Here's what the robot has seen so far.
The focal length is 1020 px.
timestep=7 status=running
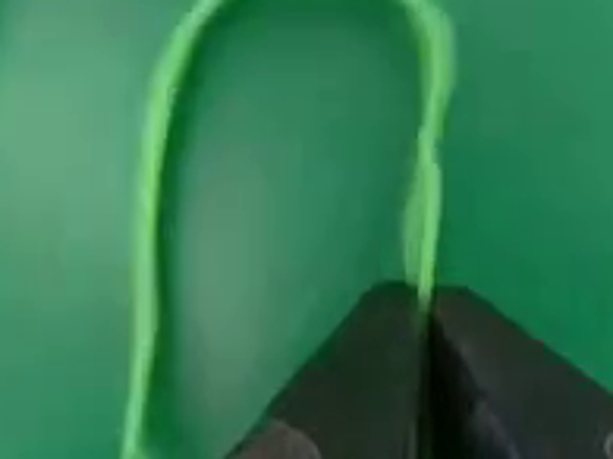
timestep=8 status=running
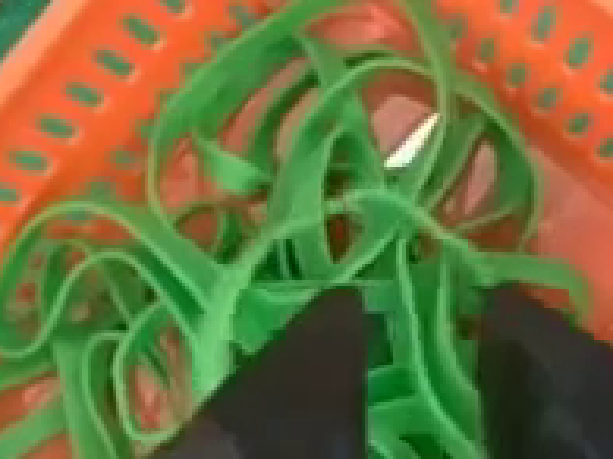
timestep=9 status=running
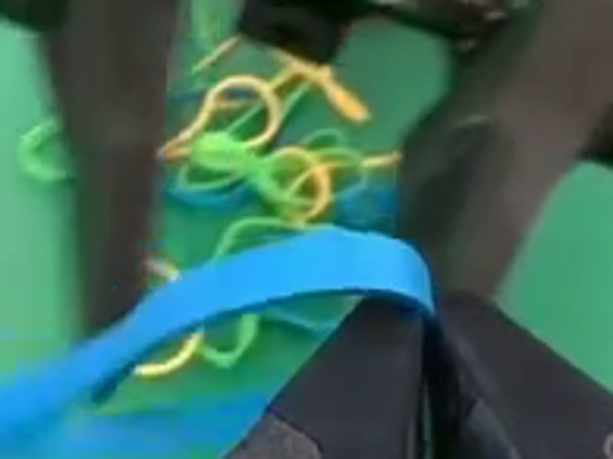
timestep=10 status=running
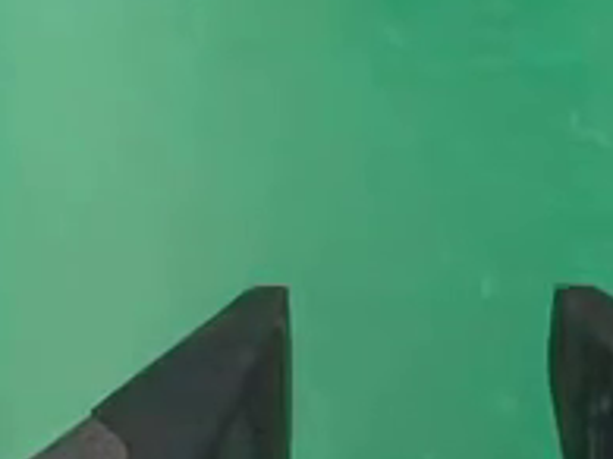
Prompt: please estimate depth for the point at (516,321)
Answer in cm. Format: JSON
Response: {"estimate_cm": 19.3}

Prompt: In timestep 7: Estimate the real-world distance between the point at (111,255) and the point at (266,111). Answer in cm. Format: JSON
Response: {"estimate_cm": 2.4}

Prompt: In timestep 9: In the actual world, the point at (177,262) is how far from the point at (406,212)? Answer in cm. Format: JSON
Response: {"estimate_cm": 20.5}

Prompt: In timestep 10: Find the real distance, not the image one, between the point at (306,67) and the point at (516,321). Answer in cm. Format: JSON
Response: {"estimate_cm": 7.2}

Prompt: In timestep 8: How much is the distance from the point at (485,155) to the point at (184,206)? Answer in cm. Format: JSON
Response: {"estimate_cm": 5.6}

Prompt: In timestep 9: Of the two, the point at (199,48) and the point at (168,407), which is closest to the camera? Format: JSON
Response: {"estimate": "point at (168,407)"}

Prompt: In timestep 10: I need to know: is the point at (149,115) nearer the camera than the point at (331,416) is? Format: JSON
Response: {"estimate": false}

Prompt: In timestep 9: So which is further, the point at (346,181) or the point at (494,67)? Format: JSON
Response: {"estimate": "point at (346,181)"}

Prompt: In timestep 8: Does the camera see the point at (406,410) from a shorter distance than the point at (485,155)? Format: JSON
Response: {"estimate": true}

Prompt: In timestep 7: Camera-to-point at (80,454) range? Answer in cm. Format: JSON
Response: {"estimate_cm": 11.6}

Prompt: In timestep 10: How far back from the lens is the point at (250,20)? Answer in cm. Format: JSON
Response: {"estimate_cm": 22.8}

